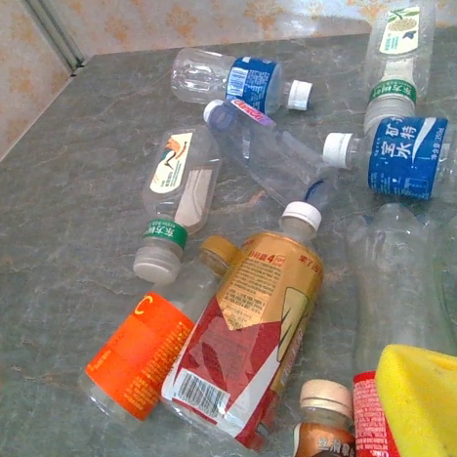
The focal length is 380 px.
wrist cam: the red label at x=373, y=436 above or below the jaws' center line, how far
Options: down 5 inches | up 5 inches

down 5 inches

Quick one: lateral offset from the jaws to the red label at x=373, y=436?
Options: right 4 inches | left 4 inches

right 4 inches

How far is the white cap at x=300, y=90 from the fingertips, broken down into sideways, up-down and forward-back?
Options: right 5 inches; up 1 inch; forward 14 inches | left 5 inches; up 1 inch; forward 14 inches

right 5 inches; up 1 inch; forward 14 inches

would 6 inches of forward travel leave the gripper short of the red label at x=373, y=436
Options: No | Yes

No

